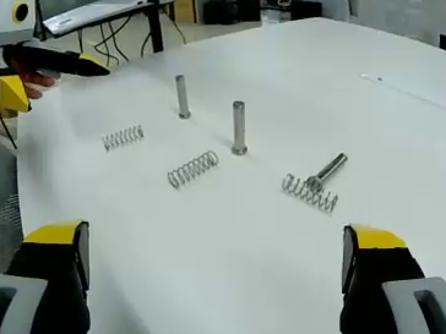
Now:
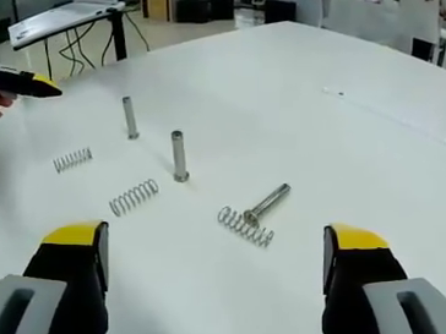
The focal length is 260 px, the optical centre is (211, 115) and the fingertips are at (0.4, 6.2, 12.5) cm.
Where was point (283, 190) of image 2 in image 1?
[341, 159]
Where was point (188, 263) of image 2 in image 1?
[254, 230]
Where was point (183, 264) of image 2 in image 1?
[249, 232]
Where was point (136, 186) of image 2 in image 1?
[195, 158]
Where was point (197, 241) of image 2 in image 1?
[263, 208]
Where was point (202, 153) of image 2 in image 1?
[258, 128]
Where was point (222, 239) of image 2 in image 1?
[285, 205]
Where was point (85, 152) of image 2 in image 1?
[136, 130]
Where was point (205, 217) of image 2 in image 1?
[266, 186]
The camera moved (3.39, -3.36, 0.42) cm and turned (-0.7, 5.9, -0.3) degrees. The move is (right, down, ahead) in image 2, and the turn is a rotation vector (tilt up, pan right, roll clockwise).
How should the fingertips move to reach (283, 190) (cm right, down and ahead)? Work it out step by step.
Match in image 1: (341, 159)
Lens distortion: large, but it has little effect on this depth
With the camera's turn undone = (341, 159) rotated by (0.7, -5.9, 0.3) degrees = (309, 154)
Disparity in y = 154 - 190 = -36 px
Pixels from centre = 154 - 115 = 39 px
Depth = (focal length * move down - pixels from centre * move ahead) / disparity = (260 * (-3.36) - 39 * 0.42) / (-36) = (-873.6 - 16.38) / (-36) = -889.98 / (-36) = 24.7 cm
Right of the camera ≈ 7.2 cm
Down from the camera ≈ 7.7 cm
From the fingertips = (right, down, depth) - fingertips = (7.2, 7.7, 24.7) - (0.4, 6.2, 12.5) = (6.8, 1.5, 12.2) cm
Would the fingertips close on that exact spot? no
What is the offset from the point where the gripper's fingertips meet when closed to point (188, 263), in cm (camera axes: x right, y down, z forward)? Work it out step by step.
Match in image 1: (254, 230)
Lens distortion: too large to triangulate
Depth by eye ≈ 18.9 cm
Right of the camera ≈ -2.0 cm
Down from the camera ≈ 12.3 cm
From the fingertips = (right, down, depth) - fingertips = (-2.0, 12.3, 18.9) - (0.4, 6.2, 12.5) = (-2.4, 6.1, 6.4) cm
Would the fingertips close on that exact spot? no
